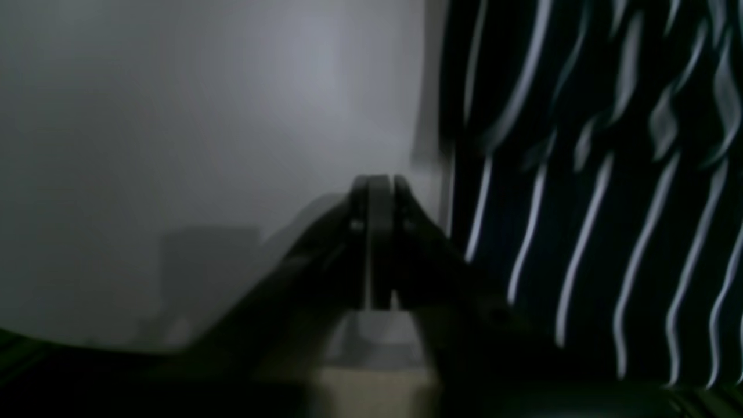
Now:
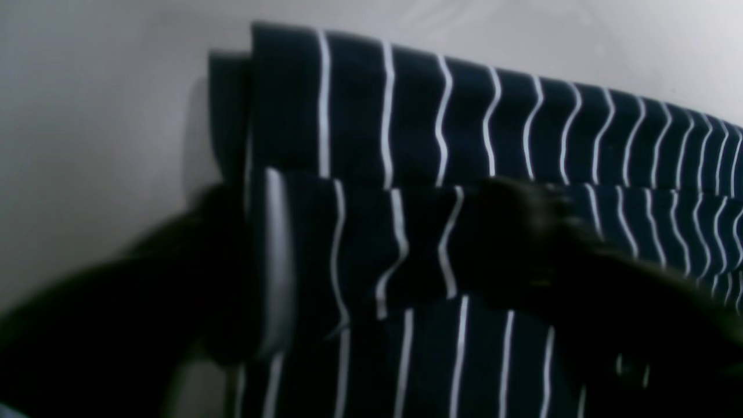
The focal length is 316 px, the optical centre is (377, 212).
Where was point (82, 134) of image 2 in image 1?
[367, 18]
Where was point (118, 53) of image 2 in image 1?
out of view
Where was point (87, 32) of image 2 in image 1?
out of view
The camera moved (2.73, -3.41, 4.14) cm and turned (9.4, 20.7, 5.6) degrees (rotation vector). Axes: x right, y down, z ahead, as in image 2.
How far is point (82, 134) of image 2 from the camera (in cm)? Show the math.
Same point in image 1: (367, 18)
Lens distortion: small
With the camera's turn undone = (367, 18) rotated by (-9.4, -20.7, -5.6) degrees = (235, 78)
Shift in x = 235 − 82 = 153 px
Pixels from centre = 235 − 377 = -142 px
Depth = (focal length × move right − pixels from centre × move ahead) ÷ shift = (316 × 2.73 − (-142) × 4.14) ÷ 153 = (862.68 − (-587.88)) ÷ 153 = 1450.56 ÷ 153 = 9.5 cm
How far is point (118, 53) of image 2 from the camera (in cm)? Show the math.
Same point in image 1: out of view, so can't triangulate
Depth by eye ≈ 9.5 cm
